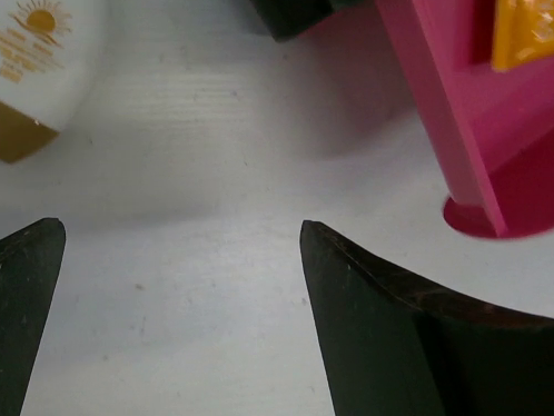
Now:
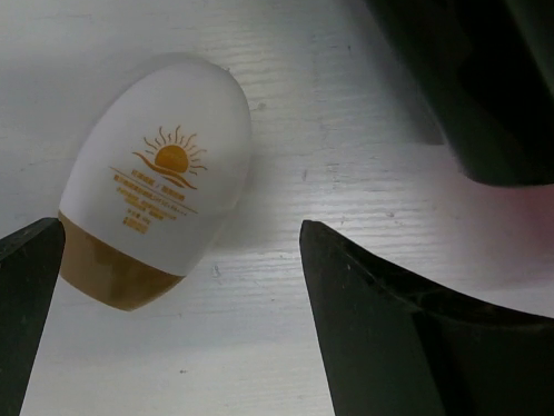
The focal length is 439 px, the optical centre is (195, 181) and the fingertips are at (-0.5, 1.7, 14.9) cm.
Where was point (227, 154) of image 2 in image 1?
[90, 23]
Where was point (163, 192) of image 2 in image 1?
[33, 48]
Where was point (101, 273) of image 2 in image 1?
out of view
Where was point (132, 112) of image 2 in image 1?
out of view
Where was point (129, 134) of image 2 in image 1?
[4, 1]
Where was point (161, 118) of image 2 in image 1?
out of view
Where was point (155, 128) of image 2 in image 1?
out of view
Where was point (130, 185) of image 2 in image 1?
[5, 41]
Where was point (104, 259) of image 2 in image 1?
out of view
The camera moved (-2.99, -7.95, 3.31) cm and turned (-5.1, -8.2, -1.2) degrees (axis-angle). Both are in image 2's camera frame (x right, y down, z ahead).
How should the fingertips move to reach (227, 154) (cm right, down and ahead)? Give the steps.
Same point in image 1: (90, 23)
Lens distortion: small
With the camera's turn undone = (90, 23) rotated by (5.1, 8.2, 1.2) degrees = (156, -20)
Parallax in y = -20 − 154 = -174 px
Pixels from centre = -20 − 181 = -201 px
Depth = (focal length × move down − pixels from centre × move ahead) / parallax = (439 × (-7.95) − (-201) × 3.31) / (-174) = (-3490.05 − (-665.31)) / (-174) = -2824.74 / (-174) = 16.2 cm
Right of the camera = (x − centre x) × depth / focal length = (227 − 195) × 16.2 / 439 = 1.2 cm
Down from the camera = (y − centre y) × depth / focal length = (154 − 181) × 16.2 / 439 = -1.0 cm
From the fingertips = (right, down, depth) − fingertips = (1.2, -1.0, 16.2) − (-0.5, 1.7, 14.9) = (1.7, -2.7, 1.3) cm
Between the fingers? no
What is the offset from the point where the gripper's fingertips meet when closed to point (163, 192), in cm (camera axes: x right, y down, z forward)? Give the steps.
Same point in image 1: (33, 48)
Lens distortion: small
With the camera's turn undone = (33, 48) rotated by (5.1, 8.2, 1.2) degrees = (101, 8)
Parallax in y = 8 − 192 = -184 px
Pixels from centre = 8 − 181 = -173 px
Depth = (focal length × move down − pixels from centre × move ahead) / parallax = (439 × (-7.95) − (-173) × 3.31) / (-184) = (-3490.05 − (-572.63)) / (-184) = -2917.42 / (-184) = 15.9 cm
Right of the camera = (x − centre x) × depth / focal length = (163 − 195) × 15.9 / 439 = -1.2 cm
Down from the camera = (y − centre y) × depth / focal length = (192 − 181) × 15.9 / 439 = 0.4 cm
From the fingertips = (right, down, depth) − fingertips = (-1.2, 0.4, 15.9) − (-0.5, 1.7, 14.9) = (-0.7, -1.3, 1.0) cm
Between the fingers? no
